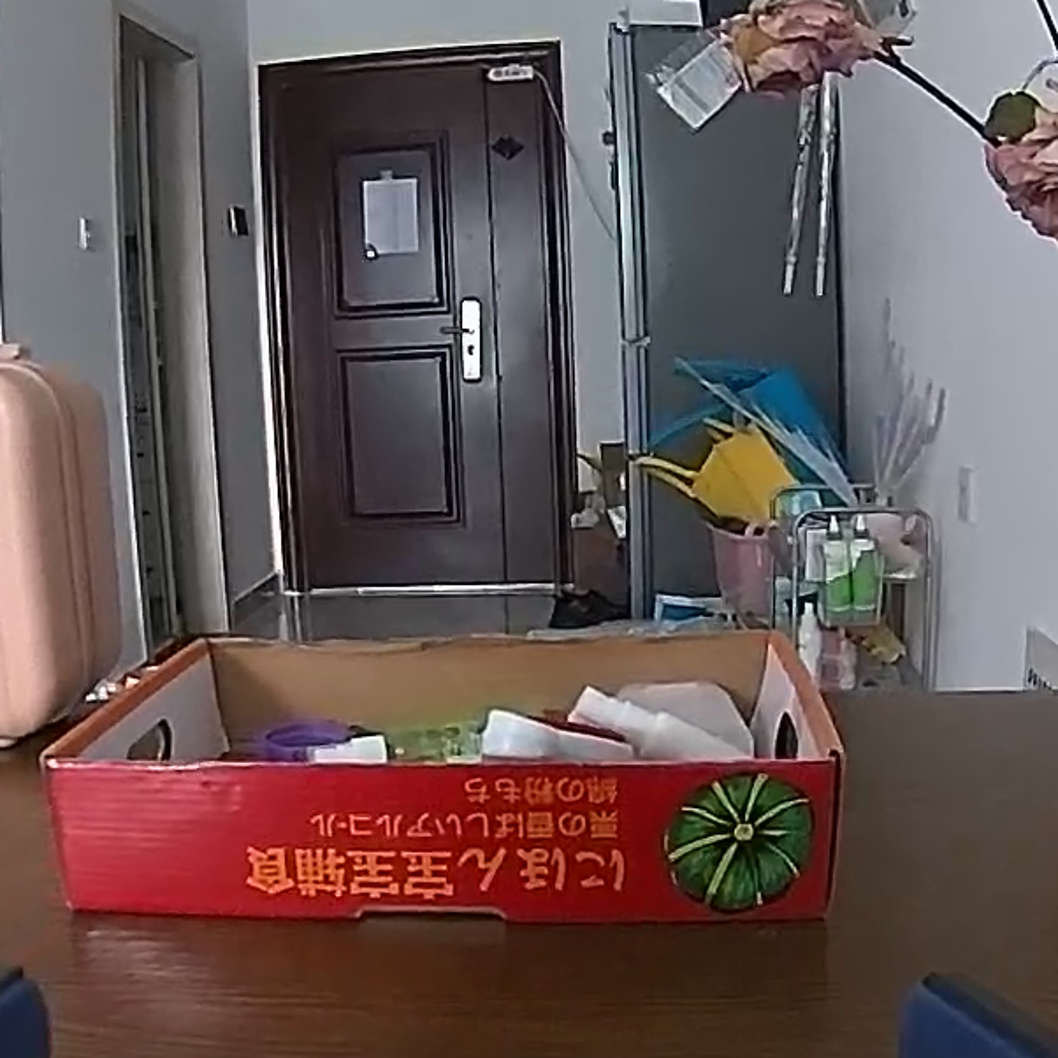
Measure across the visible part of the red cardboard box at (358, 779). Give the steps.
Real size ≈ 32.4 cm
Endpoints: (46, 782), (840, 776)
Size in the image = √((840 − 46)² + (782 − 776)²) = 794 px
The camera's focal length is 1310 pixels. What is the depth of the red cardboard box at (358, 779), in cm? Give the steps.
Depth = focal length × real size ÷ size in the image = 1310 × 32.4 ÷ 794 = 53.5 cm
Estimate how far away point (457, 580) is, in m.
5.17
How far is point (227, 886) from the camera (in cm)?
53.6
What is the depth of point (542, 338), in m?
4.90
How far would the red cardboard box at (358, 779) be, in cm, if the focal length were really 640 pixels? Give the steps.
Depth = focal length × real size ÷ size in the image = 640 × 32.4 ÷ 794 = 26.1 cm
